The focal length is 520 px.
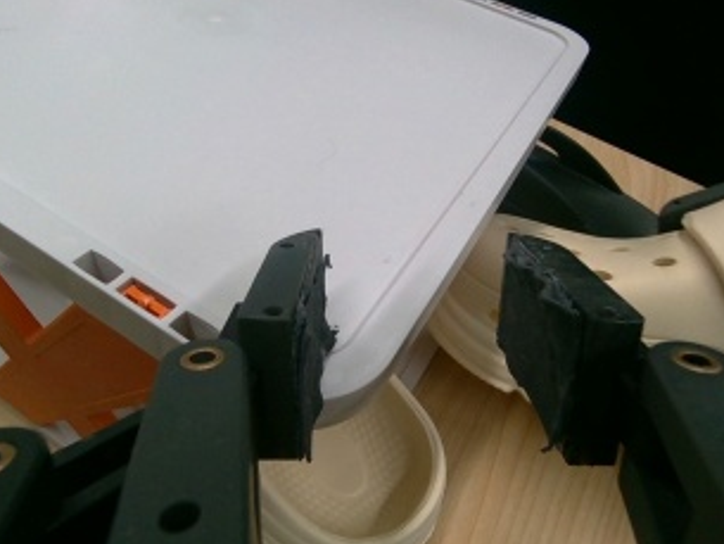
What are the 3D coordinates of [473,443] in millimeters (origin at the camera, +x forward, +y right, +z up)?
(284, 61, -94)

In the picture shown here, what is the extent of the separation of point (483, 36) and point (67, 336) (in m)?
0.20

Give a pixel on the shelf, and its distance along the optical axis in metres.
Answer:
(155,127), 0.145 metres

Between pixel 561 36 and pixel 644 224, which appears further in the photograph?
pixel 644 224

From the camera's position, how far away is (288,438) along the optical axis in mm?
76

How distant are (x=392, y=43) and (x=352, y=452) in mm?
170

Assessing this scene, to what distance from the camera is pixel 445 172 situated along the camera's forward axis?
0.15 m

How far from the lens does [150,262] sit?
10.5 cm

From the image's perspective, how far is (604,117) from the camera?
742mm

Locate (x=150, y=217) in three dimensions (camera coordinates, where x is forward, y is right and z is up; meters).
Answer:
(0.116, -0.048, 0.012)

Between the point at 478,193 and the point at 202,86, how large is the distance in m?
0.10

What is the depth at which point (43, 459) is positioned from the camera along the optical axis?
0.06m

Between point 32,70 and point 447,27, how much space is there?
6.26 inches

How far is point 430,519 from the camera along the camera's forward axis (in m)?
0.20

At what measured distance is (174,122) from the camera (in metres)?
0.15

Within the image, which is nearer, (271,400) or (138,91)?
(271,400)

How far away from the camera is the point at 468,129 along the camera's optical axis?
17.3 cm

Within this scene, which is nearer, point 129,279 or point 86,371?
point 129,279
